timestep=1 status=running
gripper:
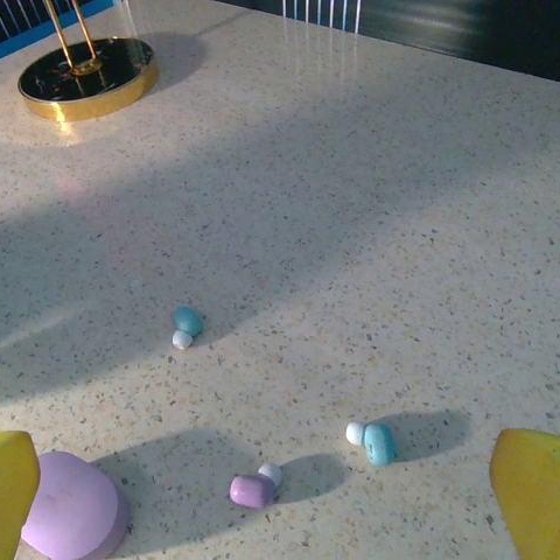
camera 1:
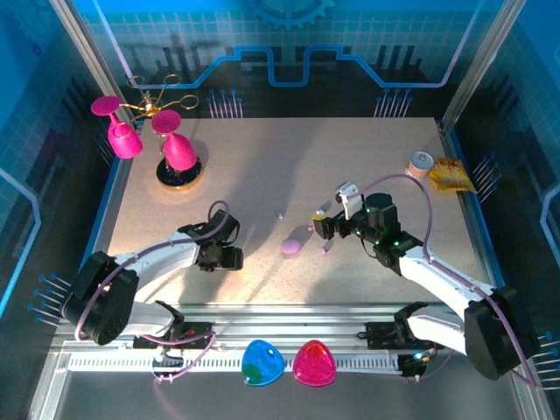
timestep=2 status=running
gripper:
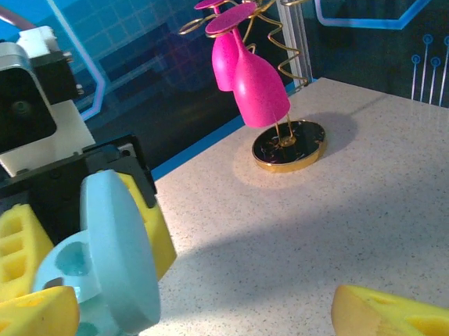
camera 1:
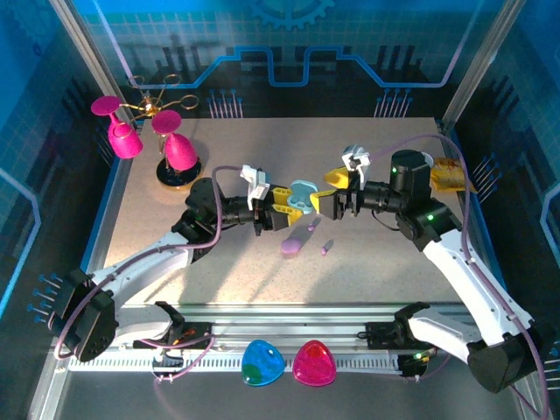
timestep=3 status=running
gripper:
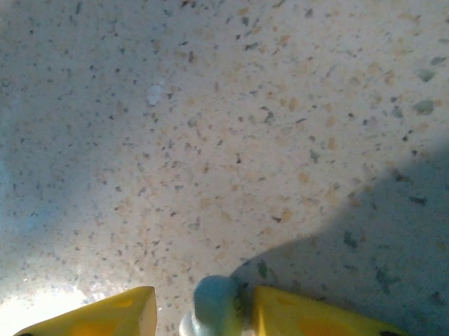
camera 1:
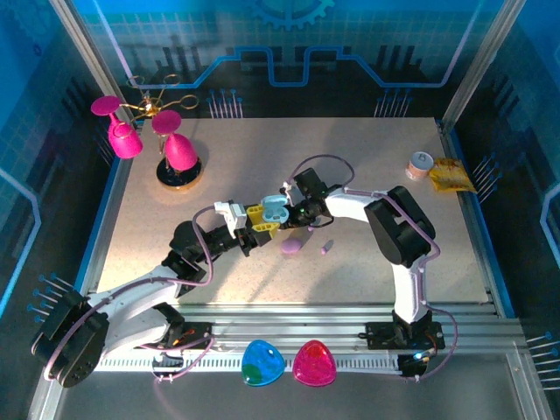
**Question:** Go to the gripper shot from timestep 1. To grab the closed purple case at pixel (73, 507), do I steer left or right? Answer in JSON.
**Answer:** {"answer": "left"}

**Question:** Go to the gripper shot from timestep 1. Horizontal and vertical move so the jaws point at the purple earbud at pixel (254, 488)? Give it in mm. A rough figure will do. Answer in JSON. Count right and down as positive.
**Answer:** {"right_mm": -2, "down_mm": 113}

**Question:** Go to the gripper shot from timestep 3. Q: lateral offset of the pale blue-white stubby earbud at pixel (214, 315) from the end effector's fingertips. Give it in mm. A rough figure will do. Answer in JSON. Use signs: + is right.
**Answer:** {"right_mm": 3}

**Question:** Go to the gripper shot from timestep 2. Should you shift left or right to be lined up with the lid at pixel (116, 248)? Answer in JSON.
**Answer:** {"answer": "left"}

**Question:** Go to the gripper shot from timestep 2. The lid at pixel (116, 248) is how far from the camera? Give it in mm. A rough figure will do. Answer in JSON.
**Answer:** {"answer_mm": 81}

